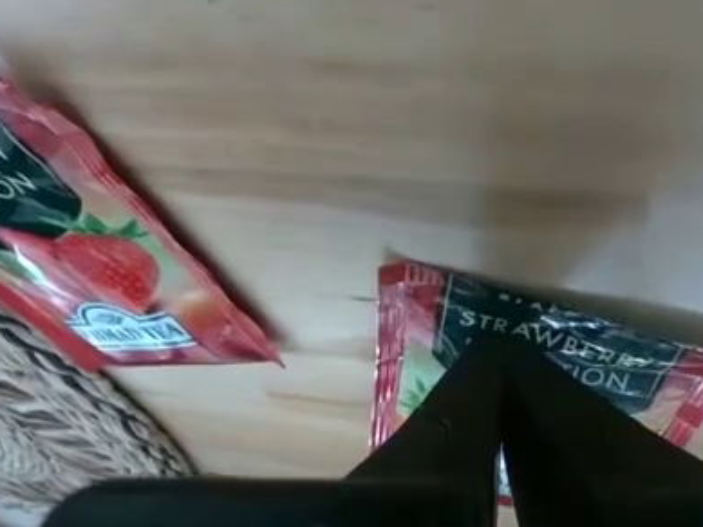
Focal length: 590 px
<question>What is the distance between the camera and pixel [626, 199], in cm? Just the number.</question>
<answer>7.2</answer>
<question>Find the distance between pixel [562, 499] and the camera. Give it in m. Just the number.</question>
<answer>0.064</answer>
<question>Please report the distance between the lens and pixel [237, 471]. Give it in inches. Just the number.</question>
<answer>8.8</answer>
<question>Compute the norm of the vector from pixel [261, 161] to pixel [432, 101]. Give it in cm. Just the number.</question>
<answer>3.0</answer>
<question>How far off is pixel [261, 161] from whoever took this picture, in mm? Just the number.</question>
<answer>90</answer>
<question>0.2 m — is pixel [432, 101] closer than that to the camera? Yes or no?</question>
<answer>Yes.</answer>
